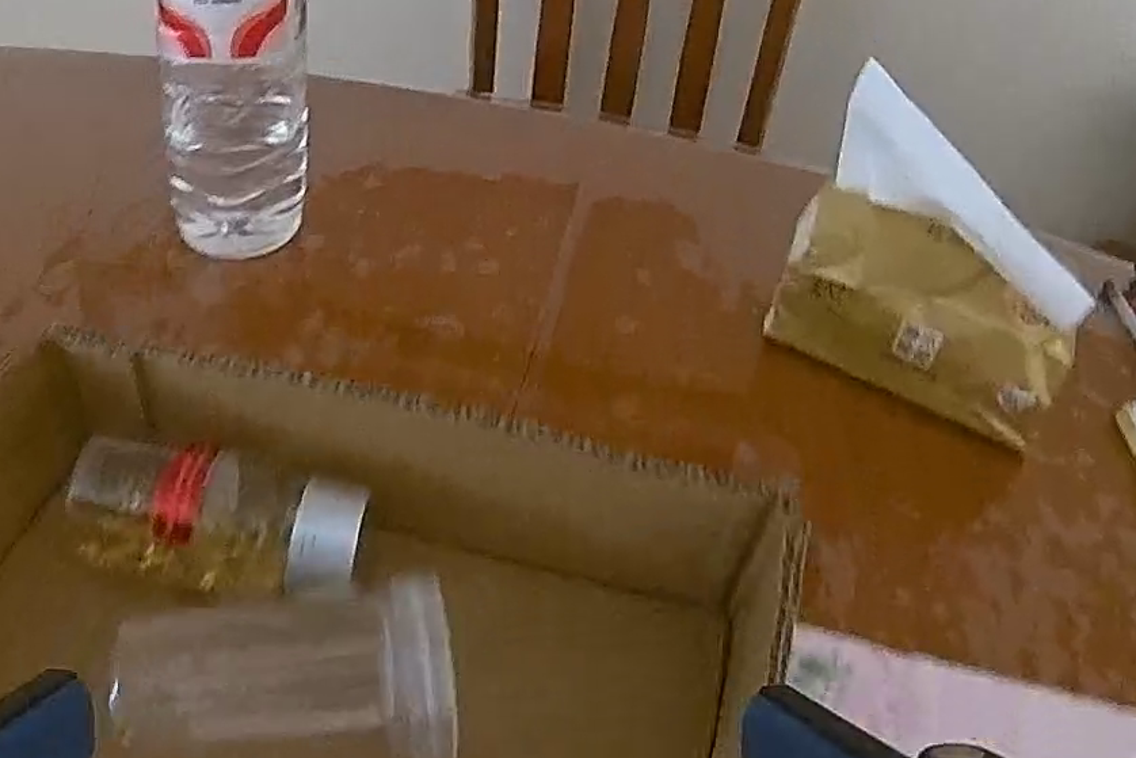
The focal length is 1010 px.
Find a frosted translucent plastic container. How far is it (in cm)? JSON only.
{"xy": [316, 663], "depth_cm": 26.0}
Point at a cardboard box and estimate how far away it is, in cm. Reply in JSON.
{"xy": [617, 597], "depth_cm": 32.5}
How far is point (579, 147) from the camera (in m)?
0.519
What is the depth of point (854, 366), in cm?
40.3
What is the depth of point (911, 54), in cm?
101.5
